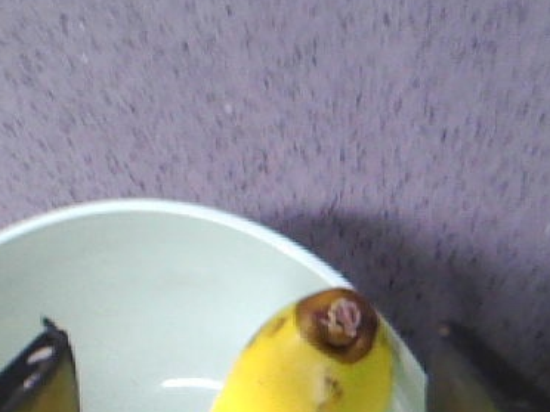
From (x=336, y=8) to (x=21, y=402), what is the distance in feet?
0.90

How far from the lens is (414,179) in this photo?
0.954 ft

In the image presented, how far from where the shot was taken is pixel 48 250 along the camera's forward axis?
220 mm

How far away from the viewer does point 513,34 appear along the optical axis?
30.4cm

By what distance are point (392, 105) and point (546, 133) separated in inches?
2.39

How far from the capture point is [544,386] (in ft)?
0.82

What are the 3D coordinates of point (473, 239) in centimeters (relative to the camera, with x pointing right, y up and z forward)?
(7.4, -1.3, 27.6)

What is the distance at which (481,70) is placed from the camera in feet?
0.99

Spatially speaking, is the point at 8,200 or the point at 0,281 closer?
the point at 0,281

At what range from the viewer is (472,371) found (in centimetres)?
9.7

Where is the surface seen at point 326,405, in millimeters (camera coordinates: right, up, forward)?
(11, -43, 157)

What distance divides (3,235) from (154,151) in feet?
0.40

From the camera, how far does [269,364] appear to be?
159 mm

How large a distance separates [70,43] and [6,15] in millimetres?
49

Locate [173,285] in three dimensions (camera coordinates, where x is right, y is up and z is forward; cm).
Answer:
(-3.3, -2.6, 23.8)

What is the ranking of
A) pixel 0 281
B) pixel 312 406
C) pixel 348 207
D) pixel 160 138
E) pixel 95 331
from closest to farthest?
pixel 312 406
pixel 0 281
pixel 95 331
pixel 348 207
pixel 160 138

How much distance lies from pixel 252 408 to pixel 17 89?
0.846 feet

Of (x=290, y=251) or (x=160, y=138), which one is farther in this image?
(x=160, y=138)

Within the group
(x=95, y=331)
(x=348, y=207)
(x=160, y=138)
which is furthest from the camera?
(x=160, y=138)

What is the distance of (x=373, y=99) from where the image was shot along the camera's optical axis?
1.015 ft

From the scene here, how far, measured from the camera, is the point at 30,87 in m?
0.36

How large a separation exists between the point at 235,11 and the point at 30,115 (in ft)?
0.38

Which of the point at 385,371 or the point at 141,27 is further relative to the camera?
the point at 141,27
